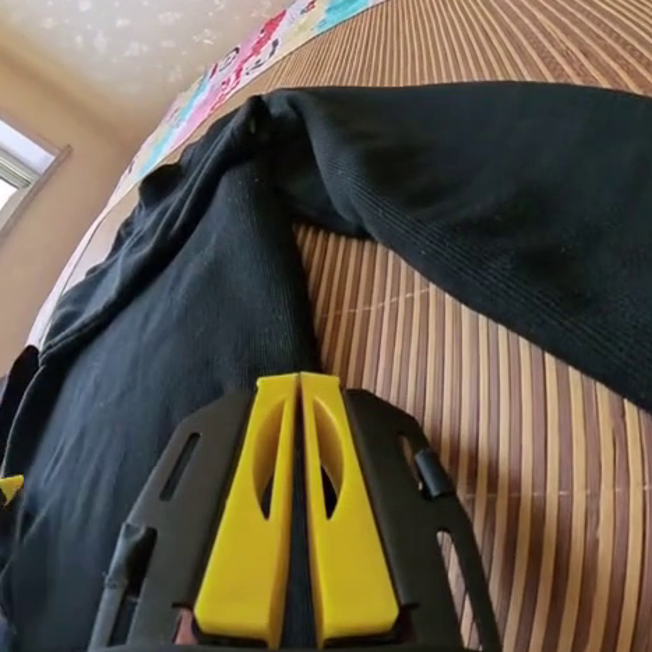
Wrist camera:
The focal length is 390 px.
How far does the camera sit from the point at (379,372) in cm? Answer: 17.6
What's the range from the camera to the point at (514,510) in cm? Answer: 11.2
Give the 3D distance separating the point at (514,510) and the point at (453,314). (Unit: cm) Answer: 8.4
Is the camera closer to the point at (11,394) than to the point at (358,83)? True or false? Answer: false
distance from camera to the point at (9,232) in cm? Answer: 138.4
